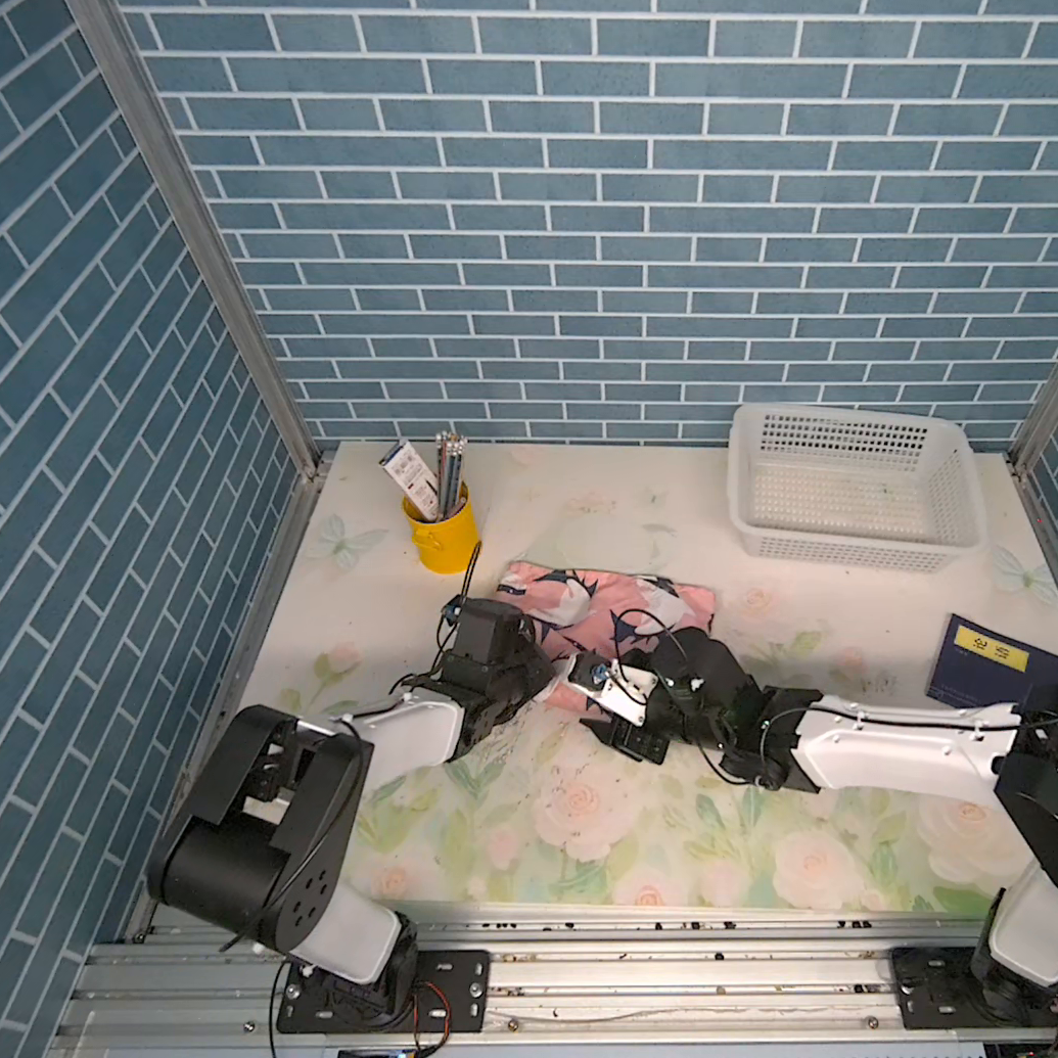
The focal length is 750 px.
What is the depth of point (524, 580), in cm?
104.5
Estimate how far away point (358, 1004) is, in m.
0.680
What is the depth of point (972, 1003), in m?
0.737
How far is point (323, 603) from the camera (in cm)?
106.7
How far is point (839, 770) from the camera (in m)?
0.591
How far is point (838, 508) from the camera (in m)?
1.162
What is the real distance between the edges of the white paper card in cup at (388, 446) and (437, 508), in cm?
10.8
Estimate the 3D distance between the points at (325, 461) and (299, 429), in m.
0.068
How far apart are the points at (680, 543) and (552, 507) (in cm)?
20.8
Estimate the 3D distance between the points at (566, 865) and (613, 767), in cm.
12.2
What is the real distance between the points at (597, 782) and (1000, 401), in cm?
85.6
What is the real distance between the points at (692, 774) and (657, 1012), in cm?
24.5
